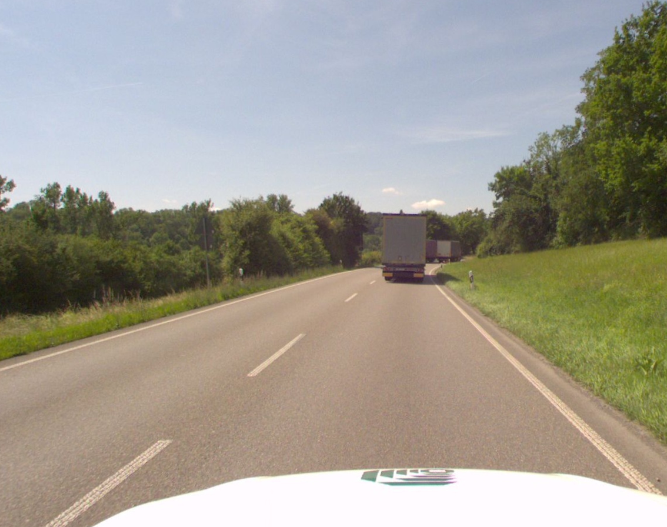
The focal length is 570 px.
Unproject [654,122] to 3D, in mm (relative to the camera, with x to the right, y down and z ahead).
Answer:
(25460, -10944, 42135)

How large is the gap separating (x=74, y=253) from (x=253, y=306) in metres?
42.1

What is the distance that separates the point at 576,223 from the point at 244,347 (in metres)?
59.3

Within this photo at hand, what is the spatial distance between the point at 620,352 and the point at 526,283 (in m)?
17.5

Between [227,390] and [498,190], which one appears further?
[498,190]

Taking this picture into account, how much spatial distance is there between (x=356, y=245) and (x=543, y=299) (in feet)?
185

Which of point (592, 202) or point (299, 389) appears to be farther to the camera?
point (592, 202)

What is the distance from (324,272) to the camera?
138 feet

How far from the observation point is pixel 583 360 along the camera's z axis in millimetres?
7101

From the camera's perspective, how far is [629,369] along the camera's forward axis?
639 cm

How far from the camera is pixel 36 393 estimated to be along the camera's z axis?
22.7 ft

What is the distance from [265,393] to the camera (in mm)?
6582

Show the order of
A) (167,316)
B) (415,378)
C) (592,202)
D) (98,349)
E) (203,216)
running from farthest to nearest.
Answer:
(592,202) → (203,216) → (167,316) → (98,349) → (415,378)

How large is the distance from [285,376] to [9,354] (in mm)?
4959

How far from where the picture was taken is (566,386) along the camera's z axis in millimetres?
6341

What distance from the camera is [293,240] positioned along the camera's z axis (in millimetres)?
43081

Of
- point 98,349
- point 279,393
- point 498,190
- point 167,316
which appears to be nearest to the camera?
point 279,393

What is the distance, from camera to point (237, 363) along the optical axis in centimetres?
844

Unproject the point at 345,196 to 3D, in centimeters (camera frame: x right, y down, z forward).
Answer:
(172, -786, 6766)

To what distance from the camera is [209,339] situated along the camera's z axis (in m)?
11.0

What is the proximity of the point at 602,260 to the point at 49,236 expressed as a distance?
4384cm

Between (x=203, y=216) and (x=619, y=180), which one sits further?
(x=619, y=180)

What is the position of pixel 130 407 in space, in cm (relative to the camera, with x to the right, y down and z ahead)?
(-209, 150, 633)
